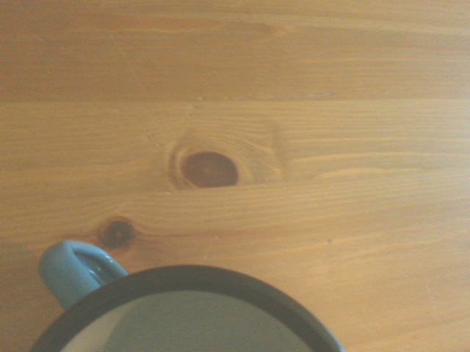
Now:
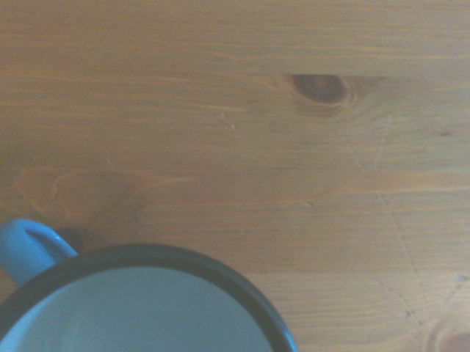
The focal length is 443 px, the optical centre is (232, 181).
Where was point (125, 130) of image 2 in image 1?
out of view
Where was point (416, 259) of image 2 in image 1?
[146, 89]
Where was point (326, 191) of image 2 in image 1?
[58, 29]
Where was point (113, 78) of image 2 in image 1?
out of view
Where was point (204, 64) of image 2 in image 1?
out of view
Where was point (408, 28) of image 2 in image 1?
out of view
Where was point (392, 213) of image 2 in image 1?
[122, 51]
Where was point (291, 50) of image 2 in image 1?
out of view
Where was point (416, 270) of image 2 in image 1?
[145, 99]
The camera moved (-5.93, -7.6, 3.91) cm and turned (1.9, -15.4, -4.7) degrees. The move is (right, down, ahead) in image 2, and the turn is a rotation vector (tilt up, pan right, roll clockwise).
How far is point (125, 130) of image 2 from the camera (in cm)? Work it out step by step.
In image 1: out of view, so can't triangulate
Depth by eye: about 19.4 cm
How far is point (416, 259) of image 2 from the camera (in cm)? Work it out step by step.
In image 1: (146, 89)
Lens distortion: small
Corrected for the turn = (146, 89) rotated by (-1.9, 15.4, 4.7) degrees = (273, 104)
Parallax in y = 104 - 259 = -155 px
Pixels from centre = 104 - 181 = -77 px
Depth = (focal length * move down - pixels from centre * move ahead) / parallax = (443 * (-7.6) - (-77) * 3.91) / (-155) = (-3366.8 - (-301.07)) / (-155) = -3065.73 / (-155) = 19.8 cm
